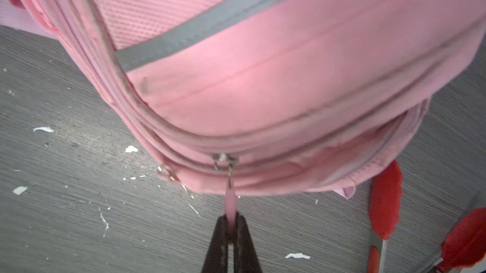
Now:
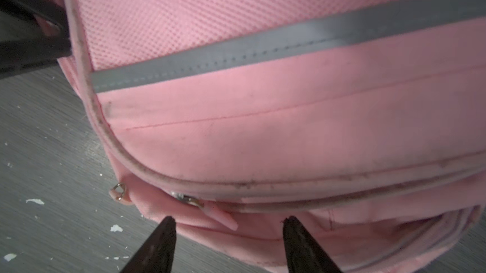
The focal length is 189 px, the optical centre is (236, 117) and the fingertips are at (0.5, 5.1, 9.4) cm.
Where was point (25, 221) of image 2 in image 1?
[35, 151]
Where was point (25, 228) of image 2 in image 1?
[34, 158]
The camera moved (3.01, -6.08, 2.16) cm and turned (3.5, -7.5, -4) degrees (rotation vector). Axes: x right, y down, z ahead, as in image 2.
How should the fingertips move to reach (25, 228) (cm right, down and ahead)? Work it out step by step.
Match in image 1: (34, 158)
Lens distortion: small
Corrected for the turn = (34, 158) rotated by (-3.5, 7.5, 4) degrees = (76, 153)
Shift in y = 153 - 228 = -75 px
Pixels from centre = 153 - 117 = 36 px
Depth = (focal length × move down - pixels from centre × move ahead) / shift = (189 × (-6.08) - 36 × 2.16) / (-75) = (-1149.12 - 77.76) / (-75) = -1226.88 / (-75) = 16.4 cm
Right of the camera ≈ -18.4 cm
Down from the camera ≈ 9.0 cm
Offset = (right, down, depth) - fingertips = (-18.4, 9.0, 16.4) - (0.5, 5.1, 9.4) = (-18.9, 3.9, 7.0) cm
Between the fingers? no
